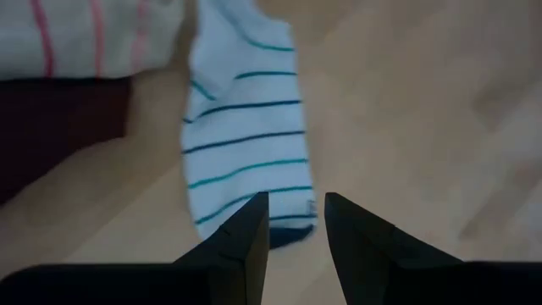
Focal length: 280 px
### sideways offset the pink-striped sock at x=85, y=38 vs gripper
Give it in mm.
left 98

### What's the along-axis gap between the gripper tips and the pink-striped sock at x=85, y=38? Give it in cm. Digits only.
4.2

